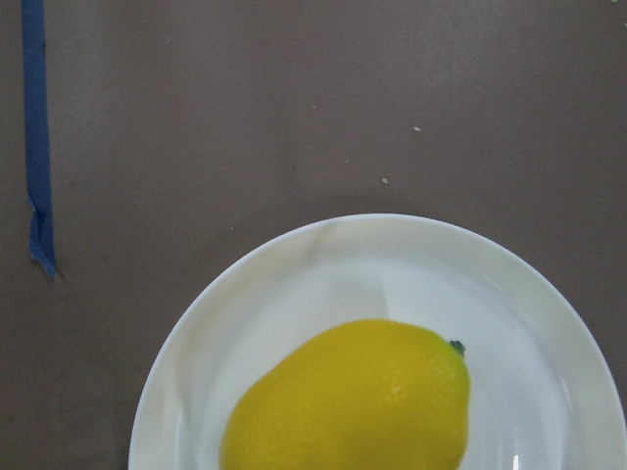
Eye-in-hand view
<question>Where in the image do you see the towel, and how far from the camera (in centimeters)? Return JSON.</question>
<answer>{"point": null, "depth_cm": null}</answer>
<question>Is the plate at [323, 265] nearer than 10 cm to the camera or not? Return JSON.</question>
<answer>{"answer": false}</answer>
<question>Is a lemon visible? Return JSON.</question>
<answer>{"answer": true}</answer>
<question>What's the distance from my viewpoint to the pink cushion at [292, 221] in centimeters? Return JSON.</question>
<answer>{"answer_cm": null}</answer>
